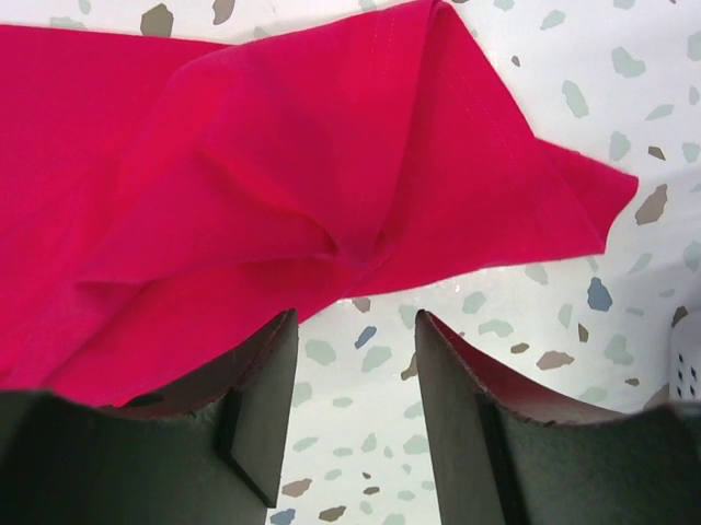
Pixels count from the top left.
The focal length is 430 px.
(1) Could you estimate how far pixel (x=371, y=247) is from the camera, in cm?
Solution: 21.4
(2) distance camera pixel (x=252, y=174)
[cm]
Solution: 19.2
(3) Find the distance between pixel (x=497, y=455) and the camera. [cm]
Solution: 6.2
